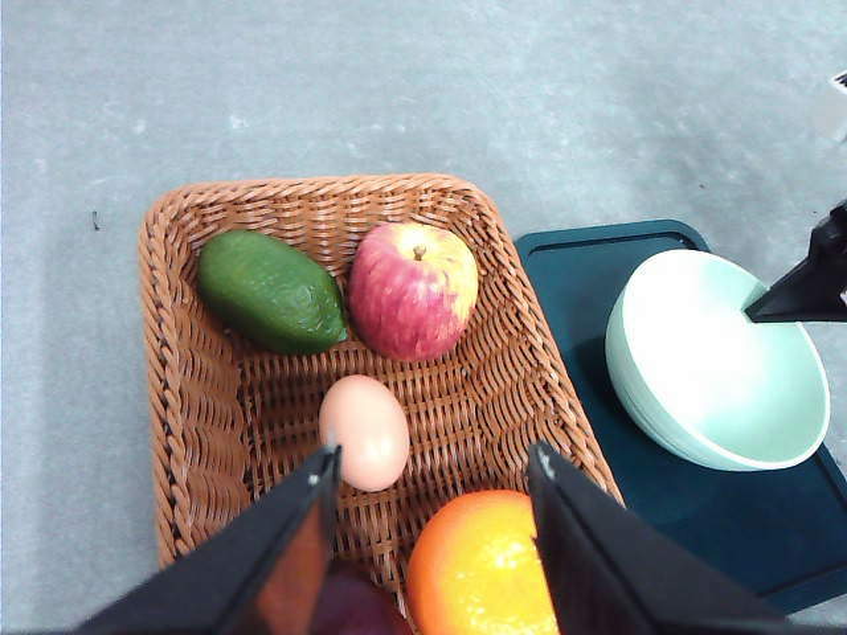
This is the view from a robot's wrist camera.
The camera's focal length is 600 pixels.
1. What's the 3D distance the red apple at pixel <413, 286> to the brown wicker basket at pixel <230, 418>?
11.4 cm
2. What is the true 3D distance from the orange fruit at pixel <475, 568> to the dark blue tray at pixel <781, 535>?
22.1 cm
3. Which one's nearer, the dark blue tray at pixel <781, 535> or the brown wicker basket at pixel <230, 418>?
the brown wicker basket
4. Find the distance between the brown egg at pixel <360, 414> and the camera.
29.1 cm
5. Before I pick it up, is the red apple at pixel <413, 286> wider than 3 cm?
yes
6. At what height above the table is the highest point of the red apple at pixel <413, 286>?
8.3 cm
